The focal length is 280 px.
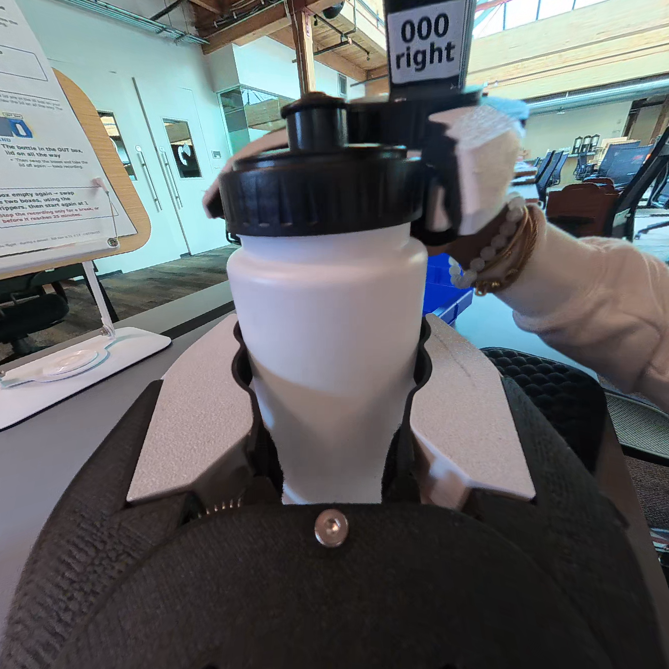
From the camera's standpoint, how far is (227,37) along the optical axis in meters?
4.203

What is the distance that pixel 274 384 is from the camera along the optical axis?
0.096 meters

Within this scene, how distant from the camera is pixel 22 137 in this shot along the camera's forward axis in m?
0.332

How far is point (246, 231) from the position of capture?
7.5 cm

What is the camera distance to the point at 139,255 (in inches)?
166.55

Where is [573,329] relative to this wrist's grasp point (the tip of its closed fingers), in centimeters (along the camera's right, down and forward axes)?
(17.6, 0.6, 6.2)

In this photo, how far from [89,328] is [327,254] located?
10.143ft

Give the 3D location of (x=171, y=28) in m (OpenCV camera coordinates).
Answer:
(-2.155, -4.055, 3.714)

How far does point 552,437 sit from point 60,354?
2.029ft

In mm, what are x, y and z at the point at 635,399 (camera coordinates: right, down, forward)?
(398, 86, 372)

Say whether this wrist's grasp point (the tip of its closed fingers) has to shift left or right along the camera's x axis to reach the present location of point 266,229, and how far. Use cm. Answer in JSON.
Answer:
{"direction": "left", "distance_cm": 1.6}

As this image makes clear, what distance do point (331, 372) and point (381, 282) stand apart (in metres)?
0.031

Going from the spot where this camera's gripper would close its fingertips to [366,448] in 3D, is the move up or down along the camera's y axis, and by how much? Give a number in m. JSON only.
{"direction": "down", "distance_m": 0.052}

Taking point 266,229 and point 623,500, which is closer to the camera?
point 266,229

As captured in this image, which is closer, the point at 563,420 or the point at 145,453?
the point at 145,453

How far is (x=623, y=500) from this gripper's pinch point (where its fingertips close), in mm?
234

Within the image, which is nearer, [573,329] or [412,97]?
[412,97]

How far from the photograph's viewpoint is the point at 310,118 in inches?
2.94

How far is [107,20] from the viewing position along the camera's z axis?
3.449 m

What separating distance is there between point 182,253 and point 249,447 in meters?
5.531

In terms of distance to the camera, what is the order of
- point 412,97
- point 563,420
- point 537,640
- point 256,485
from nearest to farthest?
point 537,640 → point 256,485 → point 412,97 → point 563,420

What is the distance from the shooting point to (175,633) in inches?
1.52

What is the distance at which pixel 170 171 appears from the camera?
4.391 meters

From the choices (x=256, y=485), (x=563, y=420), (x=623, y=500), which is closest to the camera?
(x=256, y=485)

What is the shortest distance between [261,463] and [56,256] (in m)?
0.430

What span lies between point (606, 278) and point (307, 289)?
0.229 m

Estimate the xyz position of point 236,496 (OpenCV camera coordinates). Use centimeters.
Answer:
(-2.5, 4.0, 7.0)
